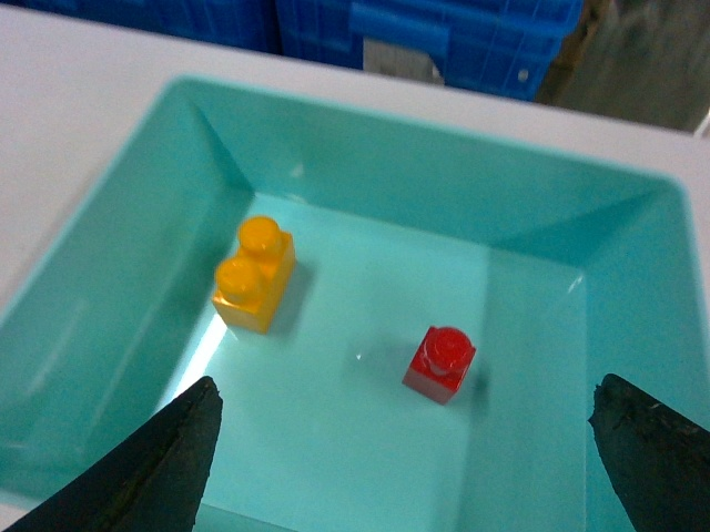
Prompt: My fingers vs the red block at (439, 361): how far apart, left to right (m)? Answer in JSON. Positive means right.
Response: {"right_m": 0.032}

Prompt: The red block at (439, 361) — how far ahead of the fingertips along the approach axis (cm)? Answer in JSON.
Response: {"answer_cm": 11.3}

